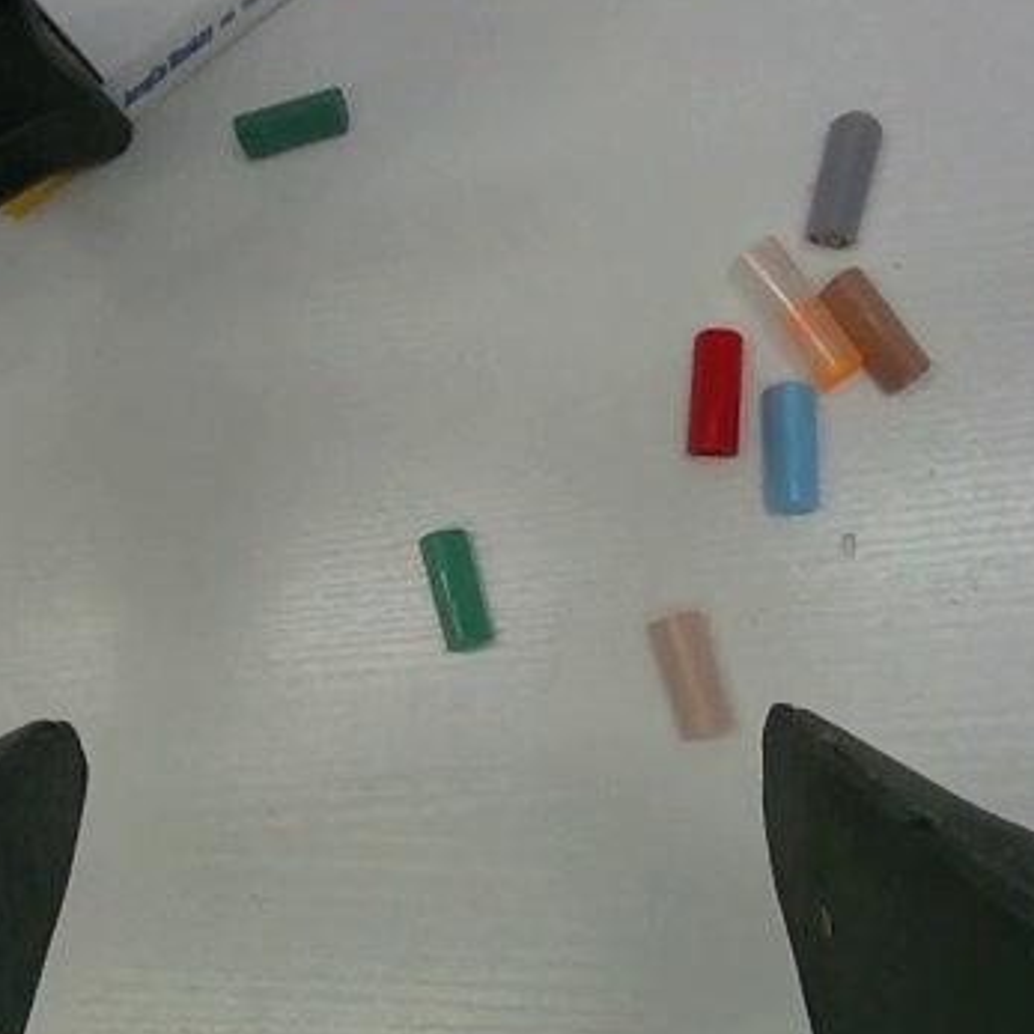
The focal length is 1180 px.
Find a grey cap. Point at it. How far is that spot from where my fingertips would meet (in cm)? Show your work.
Where the fingertips would meet: pixel (416, 744), depth ≈ 14.9 cm
Grey cap: pixel (853, 144), depth ≈ 28.3 cm
Forward = object depth − fingertip depth = 28.3 − 14.9 = 13.4 cm
Right of the fingertips ≈ 10.1 cm
Down from the fingertips ≈ -12.8 cm
Straight-line distance = √(forward² + right² + down²) = √(13.4² + 10.1² + (-12.8)²) = 21.1 cm
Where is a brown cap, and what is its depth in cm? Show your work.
Position in the image: (892, 359)
Edges: (835, 281), (912, 383)
Span in pixels = √((912 − 835)² + (383 − 281)²) = 128 px
True span ≈ 3.1 cm
Depth = focal length × true span / span in pixels = 1180 × 3.1 / 128 = 28.6 cm
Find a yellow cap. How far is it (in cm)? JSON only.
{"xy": [46, 189], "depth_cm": 34.6}
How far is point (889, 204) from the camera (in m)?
0.29
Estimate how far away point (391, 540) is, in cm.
31.3
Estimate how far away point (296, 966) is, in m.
0.31
